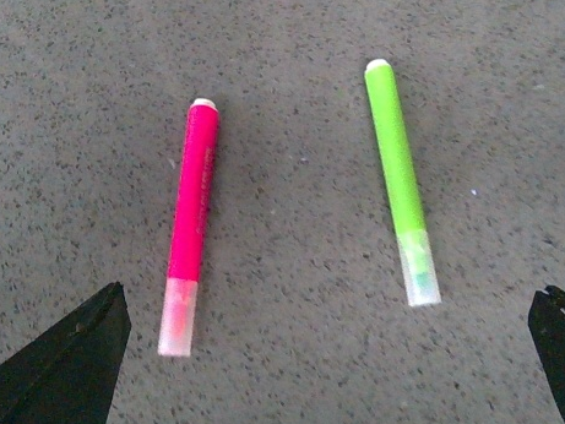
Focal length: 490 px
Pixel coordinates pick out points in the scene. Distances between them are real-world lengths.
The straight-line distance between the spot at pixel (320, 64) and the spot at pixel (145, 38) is 10.5 cm.
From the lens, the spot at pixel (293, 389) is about 23.0 cm away.
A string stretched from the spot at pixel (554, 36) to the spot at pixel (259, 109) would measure 17.5 cm.
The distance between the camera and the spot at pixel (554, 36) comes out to 27.5 cm.
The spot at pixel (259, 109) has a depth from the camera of 26.9 cm.
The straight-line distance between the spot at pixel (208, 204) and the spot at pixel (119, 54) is 10.9 cm.
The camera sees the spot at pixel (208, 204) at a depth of 25.5 cm.
